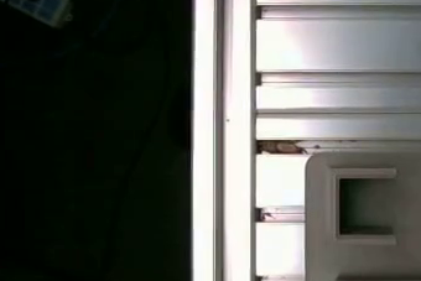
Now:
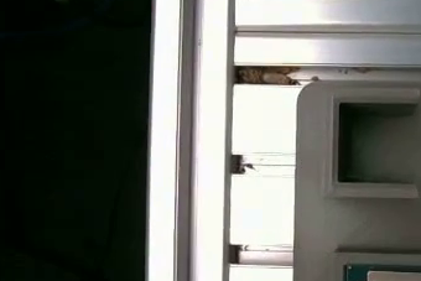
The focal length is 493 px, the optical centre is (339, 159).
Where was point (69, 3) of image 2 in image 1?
[64, 28]
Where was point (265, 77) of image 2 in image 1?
[279, 146]
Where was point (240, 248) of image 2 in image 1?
[263, 277]
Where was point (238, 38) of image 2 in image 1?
[258, 119]
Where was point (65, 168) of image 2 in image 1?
[63, 187]
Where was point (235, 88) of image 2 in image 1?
[257, 157]
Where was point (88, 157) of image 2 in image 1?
[86, 176]
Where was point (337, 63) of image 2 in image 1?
[334, 137]
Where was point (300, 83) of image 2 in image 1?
[306, 151]
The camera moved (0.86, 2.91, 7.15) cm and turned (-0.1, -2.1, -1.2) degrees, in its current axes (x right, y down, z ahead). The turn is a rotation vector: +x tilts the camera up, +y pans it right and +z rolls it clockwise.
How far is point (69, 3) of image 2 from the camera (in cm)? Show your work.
Same point in image 1: (64, 28)
Lens distortion: small
Corrected for the turn = (64, 28) rotated by (0.1, 2.1, 1.2) degrees = (90, 24)
Shift in x = 90 - 69 = 21 px
Pixels from centre = 90 - 339 = -249 px
Depth = (focal length × move right - pixels from centre × move ahead) / shift = (493 × 0.86 - (-249) × 7.15) / 21 = (423.98 - (-1780.35)) / 21 = 2204.33 / 21 = 105.0 cm
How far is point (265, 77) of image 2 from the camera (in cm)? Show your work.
Same point in image 1: (279, 146)
Lens distortion: small
Corrected for the turn = (279, 146) rotated by (0.1, 2.1, 1.2) degrees = (298, 144)
Shift in y = 144 - 77 = 67 px
Pixels from centre = 144 - 159 = -15 px
Depth = (focal length × move down - pixels from centre × move ahead) / shift = (493 × 2.91 - (-15) × 7.15) / 67 = (1434.63 - (-107.25)) / 67 = 1541.88 / 67 = 23.0 cm
